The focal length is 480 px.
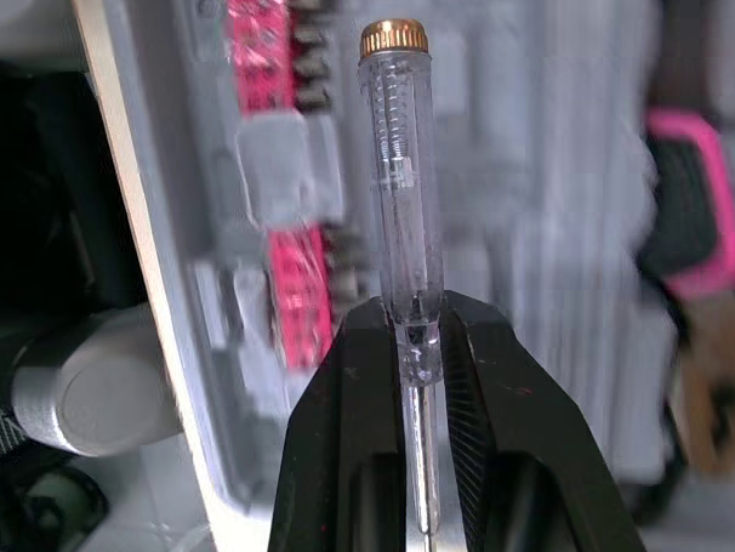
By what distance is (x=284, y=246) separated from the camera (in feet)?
0.471

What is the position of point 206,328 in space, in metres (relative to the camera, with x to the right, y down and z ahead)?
(-0.056, 0.018, 0.167)

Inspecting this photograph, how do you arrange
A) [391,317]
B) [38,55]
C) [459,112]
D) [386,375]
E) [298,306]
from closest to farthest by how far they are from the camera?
[386,375], [391,317], [459,112], [298,306], [38,55]

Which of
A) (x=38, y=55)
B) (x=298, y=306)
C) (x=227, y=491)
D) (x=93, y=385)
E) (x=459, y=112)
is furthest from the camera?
(x=93, y=385)

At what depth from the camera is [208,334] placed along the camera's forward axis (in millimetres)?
168

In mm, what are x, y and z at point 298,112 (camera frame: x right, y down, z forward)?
(-19, -46, 132)

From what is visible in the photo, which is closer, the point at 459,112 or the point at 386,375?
the point at 386,375

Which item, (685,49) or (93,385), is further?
(93,385)

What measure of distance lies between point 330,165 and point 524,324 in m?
0.072

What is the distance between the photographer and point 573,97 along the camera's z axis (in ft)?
0.374

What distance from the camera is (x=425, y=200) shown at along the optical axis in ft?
0.301

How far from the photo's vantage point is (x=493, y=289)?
134mm

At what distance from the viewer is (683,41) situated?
10.7cm

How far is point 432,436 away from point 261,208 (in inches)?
3.19

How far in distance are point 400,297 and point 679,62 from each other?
86mm

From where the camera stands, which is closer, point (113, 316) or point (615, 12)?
point (615, 12)

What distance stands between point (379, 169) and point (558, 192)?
5.5cm

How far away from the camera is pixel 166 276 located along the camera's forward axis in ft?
0.521

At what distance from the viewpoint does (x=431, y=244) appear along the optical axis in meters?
0.094

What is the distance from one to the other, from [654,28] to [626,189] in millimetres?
37

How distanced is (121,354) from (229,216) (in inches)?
8.30

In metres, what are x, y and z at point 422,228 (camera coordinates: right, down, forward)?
(0.011, -0.009, 0.093)

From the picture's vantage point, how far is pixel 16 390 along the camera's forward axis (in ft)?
0.972
